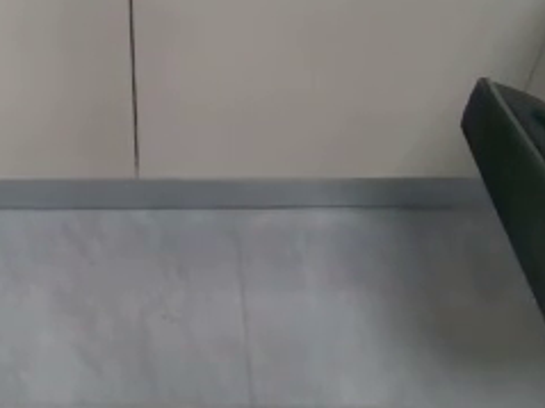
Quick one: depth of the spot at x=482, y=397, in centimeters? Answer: I'd estimate 91.8 cm.
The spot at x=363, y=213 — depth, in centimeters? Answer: Somewhere near 107.9 cm.
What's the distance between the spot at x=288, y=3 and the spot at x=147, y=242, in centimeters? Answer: About 41.2 cm apart.
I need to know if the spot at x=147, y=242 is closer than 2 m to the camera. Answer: yes
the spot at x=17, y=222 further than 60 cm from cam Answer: yes
